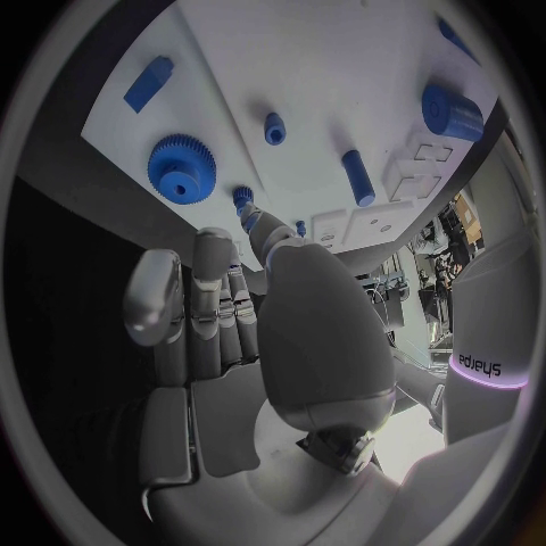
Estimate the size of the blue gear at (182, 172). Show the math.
True span ~ 5.0 cm
Opposite edges: (182, 134), (182, 204)
Span in the image = 204 - 134 = 70 px
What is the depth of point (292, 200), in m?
0.175
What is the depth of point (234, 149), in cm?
10.9
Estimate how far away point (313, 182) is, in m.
0.143
